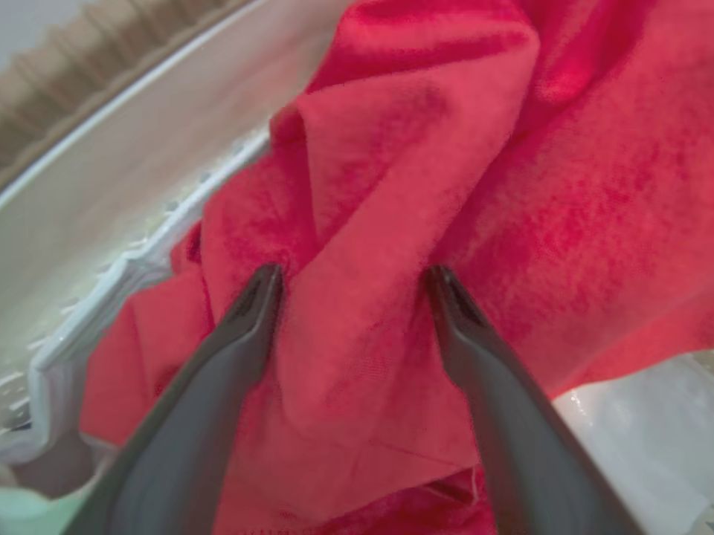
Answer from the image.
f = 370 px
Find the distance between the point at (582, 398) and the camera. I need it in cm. Depth: 13.9 centimeters.
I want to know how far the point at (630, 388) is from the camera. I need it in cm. 13.9 centimeters.
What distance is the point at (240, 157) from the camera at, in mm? Maybe 106 millimeters.
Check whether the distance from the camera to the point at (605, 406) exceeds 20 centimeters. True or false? false
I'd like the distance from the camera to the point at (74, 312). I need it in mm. Depth: 91 millimeters.
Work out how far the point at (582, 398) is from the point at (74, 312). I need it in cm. approx 17.2 centimeters
